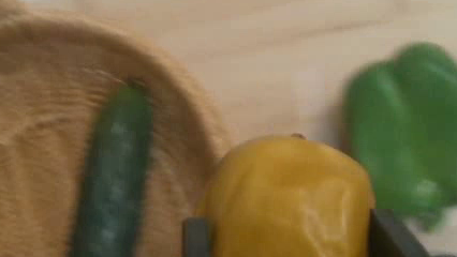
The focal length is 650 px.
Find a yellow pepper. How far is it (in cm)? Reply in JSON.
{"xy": [285, 205], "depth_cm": 17.0}
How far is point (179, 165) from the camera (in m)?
0.377
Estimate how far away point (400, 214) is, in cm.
29.3
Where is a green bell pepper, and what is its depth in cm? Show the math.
Position in the image: (419, 130)
Opposite edges: (384, 62), (452, 203)
Apparent size = √((452 − 384)² + (203 − 62)²) = 157 px
Actual size ≈ 7.2 cm
Distance = focal length × actual size ÷ apparent size = 650 × 7.2 ÷ 157 = 29.8 cm
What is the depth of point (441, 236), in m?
0.339
